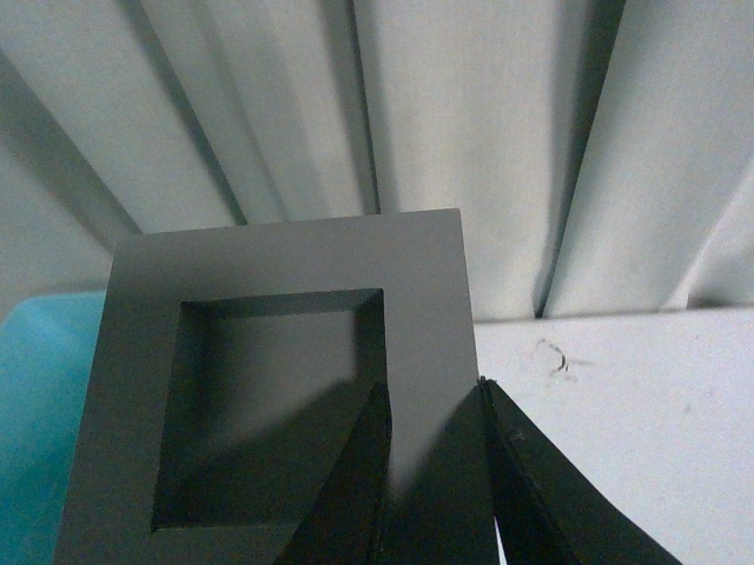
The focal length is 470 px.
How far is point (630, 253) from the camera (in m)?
0.29
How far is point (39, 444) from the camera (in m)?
0.34
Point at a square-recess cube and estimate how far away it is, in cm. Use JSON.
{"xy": [247, 341], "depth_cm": 11.6}
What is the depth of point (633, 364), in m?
0.33
